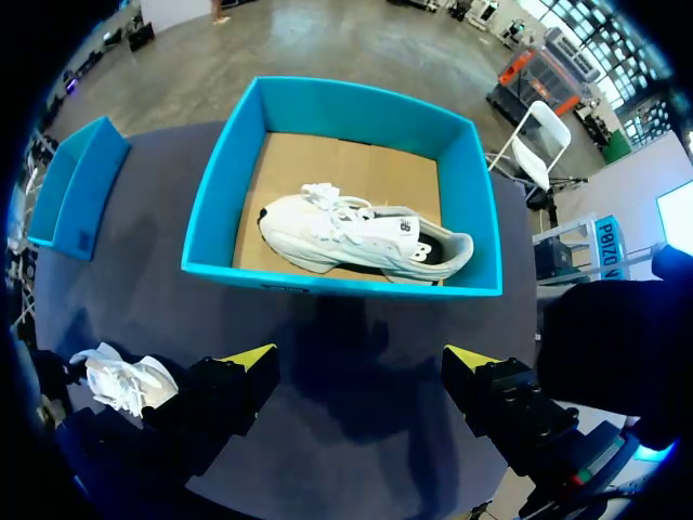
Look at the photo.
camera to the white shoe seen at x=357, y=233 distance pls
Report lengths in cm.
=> 26.1
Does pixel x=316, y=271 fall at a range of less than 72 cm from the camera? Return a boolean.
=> true
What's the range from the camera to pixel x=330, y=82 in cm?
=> 25.6
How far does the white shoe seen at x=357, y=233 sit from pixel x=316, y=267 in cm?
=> 9.1
